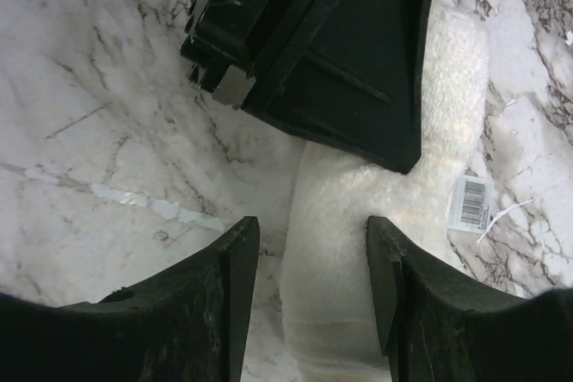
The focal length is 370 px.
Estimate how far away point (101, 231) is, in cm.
16.9
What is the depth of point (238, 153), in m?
0.181
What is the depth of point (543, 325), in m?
0.036
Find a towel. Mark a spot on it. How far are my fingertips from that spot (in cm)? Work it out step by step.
Where the fingertips would meet: pixel (314, 224), depth: about 14.9 cm
Towel: pixel (350, 190), depth: about 15.0 cm
Ahead = object depth - fingertip depth = 15.0 - 14.9 = 0.1 cm
Right of the fingertips: about 1.4 cm
Down from the fingertips: about -1.3 cm
Distance = sqrt(ahead^2 + right^2 + down^2) = sqrt(0.1^2 + 1.4^2 + (-1.3)^2) = 1.9 cm
